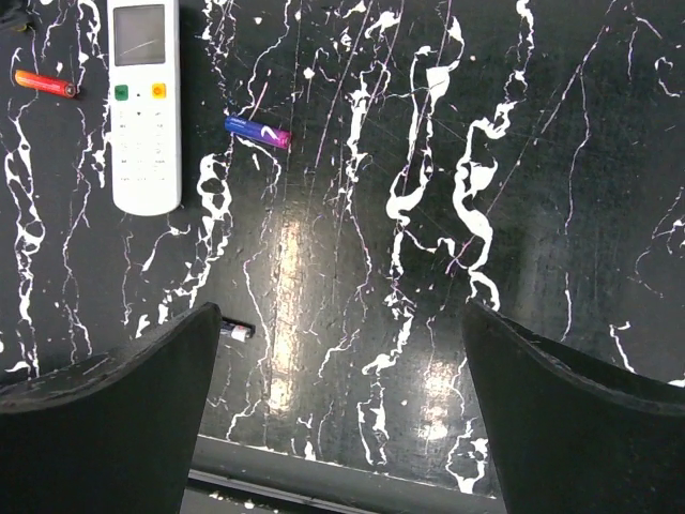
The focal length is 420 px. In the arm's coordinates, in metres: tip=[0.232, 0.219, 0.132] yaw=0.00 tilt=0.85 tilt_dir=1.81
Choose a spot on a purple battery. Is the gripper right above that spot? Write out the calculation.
Purple battery: at (243, 127)
Spot straight below the gripper: (392, 282)
Gap right in the image ≈ -0.092 m
Gap up in the image ≈ 0.098 m
Image right, in the arm's axes = (cos(yaw), sin(yaw)) = (cos(0.00), sin(0.00)) = (1.000, 0.000)
Image up, in the arm's axes = (-sin(yaw), cos(yaw)) = (0.000, 1.000)
Move = gap right * image right + gap up * image up = -0.092 * (1.000, 0.000) + 0.098 * (0.000, 1.000) = (-0.092, 0.098) m
Target = tip + move = (0.232, 0.219) + (-0.092, 0.098) = (0.140, 0.317) m
Distance to move = sqrt((-0.092)^2 + 0.098^2) = 0.134 m
Lined up (within 0.02 m)? 0.134 >= 0.02, so no
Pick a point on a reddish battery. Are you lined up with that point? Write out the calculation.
Reddish battery: at (27, 79)
Spot straight below the gripper: (392, 282)
Gap right in the image ≈ -0.256 m
Gap up in the image ≈ 0.141 m
Image right, in the arm's axes = (cos(yaw), sin(yaw)) = (cos(0.00), sin(0.00)) = (1.000, 0.000)
Image up, in the arm's axes = (-sin(yaw), cos(yaw)) = (0.000, 1.000)
Move = gap right * image right + gap up * image up = -0.256 * (1.000, 0.000) + 0.141 * (0.000, 1.000) = (-0.256, 0.141) m
Target = tip + move = (0.232, 0.219) + (-0.256, 0.141) = (-0.024, 0.360) m
Distance to move = sqrt((-0.256)^2 + 0.141^2) = 0.292 m
Lined up (within 0.02 m)? 0.292 >= 0.02, so no
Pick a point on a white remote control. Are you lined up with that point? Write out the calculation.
White remote control: at (143, 27)
Spot straight below the gripper: (392, 282)
Gap right in the image ≈ -0.151 m
Gap up in the image ≈ 0.161 m
Image right, in the arm's axes = (cos(yaw), sin(yaw)) = (cos(0.00), sin(0.00)) = (1.000, 0.000)
Image up, in the arm's axes = (-sin(yaw), cos(yaw)) = (0.000, 1.000)
Move = gap right * image right + gap up * image up = -0.151 * (1.000, 0.000) + 0.161 * (0.000, 1.000) = (-0.151, 0.161) m
Target = tip + move = (0.232, 0.219) + (-0.151, 0.161) = (0.081, 0.380) m
Distance to move = sqrt((-0.151)^2 + 0.161^2) = 0.221 m
Lined up (within 0.02 m)? 0.221 >= 0.02, so no
